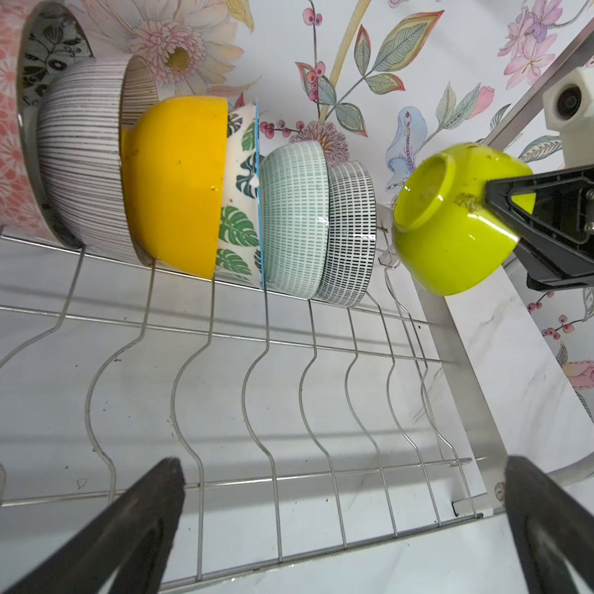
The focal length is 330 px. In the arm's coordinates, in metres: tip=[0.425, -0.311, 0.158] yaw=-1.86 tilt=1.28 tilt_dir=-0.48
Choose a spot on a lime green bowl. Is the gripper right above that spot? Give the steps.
Lime green bowl: at (453, 240)
Going straight down, the gripper lands at: (211, 550)
Gap right in the picture ≈ 0.077 m
Gap up in the picture ≈ 0.141 m
Picture right, in the arm's axes = (cos(yaw), sin(yaw)) = (cos(-1.86), sin(-1.86)) = (-0.285, -0.958)
Picture up, in the arm's axes = (-sin(yaw), cos(yaw)) = (0.958, -0.285)
Move = gap right × picture right + gap up × picture up = 0.077 × (-0.285, -0.958) + 0.141 × (0.958, -0.285) = (0.113, -0.114) m
Goal = tip + move = (0.425, -0.311) + (0.113, -0.114) = (0.538, -0.425) m
Length of the move = √(0.113² + (-0.114)²) = 0.161 m
Lined up (within 0.02 m)? 0.161 ≥ 0.02, so no
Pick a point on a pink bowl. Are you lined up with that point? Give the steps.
Pink bowl: at (1, 48)
Going straight down, the gripper lands at: (211, 550)
Gap right in the picture ≈ -0.155 m
Gap up in the picture ≈ 0.133 m
Picture right, in the arm's axes = (cos(yaw), sin(yaw)) = (cos(-1.86), sin(-1.86)) = (-0.285, -0.958)
Picture up, in the arm's axes = (-sin(yaw), cos(yaw)) = (0.958, -0.285)
Move = gap right × picture right + gap up × picture up = -0.155 × (-0.285, -0.958) + 0.133 × (0.958, -0.285) = (0.172, 0.111) m
Goal = tip + move = (0.425, -0.311) + (0.172, 0.111) = (0.597, -0.200) m
Length of the move = √(0.172² + 0.111²) = 0.205 m
Lined up (within 0.02 m)? 0.205 ≥ 0.02, so no
